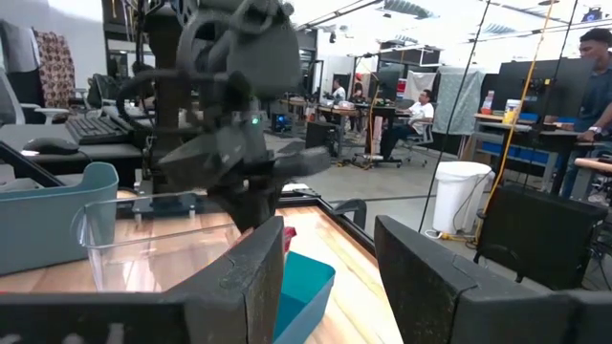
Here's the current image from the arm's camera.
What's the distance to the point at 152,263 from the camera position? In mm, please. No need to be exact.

412 mm

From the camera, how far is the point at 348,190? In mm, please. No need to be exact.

3336 mm

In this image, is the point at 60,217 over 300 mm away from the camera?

Yep

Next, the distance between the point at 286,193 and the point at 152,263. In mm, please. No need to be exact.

453 mm

